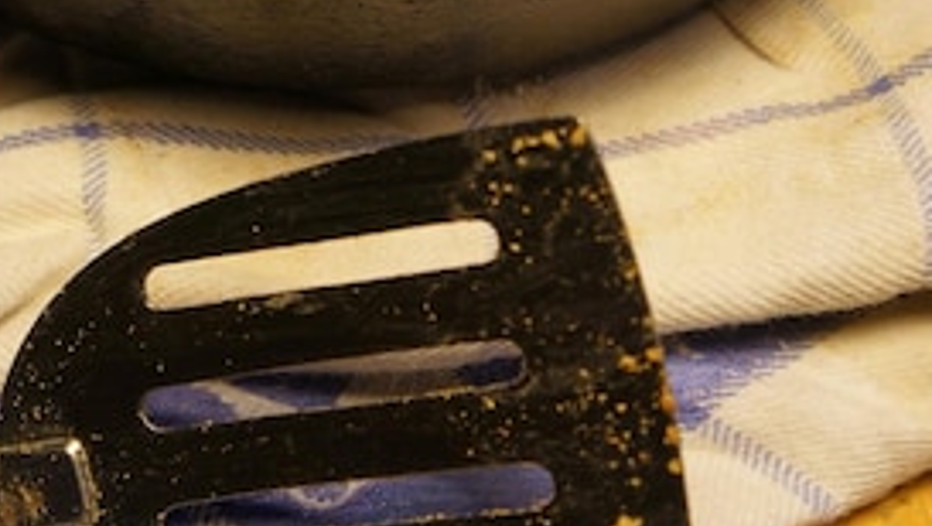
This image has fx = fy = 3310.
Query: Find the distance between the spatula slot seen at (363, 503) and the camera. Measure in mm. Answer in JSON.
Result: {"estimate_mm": 547}
